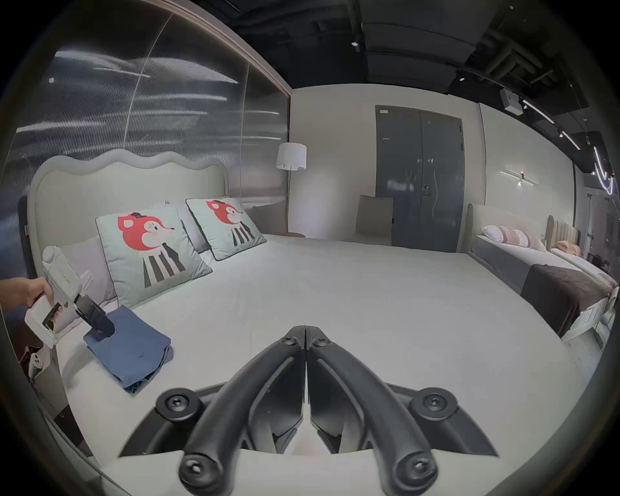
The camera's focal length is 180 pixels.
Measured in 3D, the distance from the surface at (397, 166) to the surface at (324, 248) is 7 ft.
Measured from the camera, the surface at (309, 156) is 9 ft away.
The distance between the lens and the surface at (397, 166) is 8 ft.
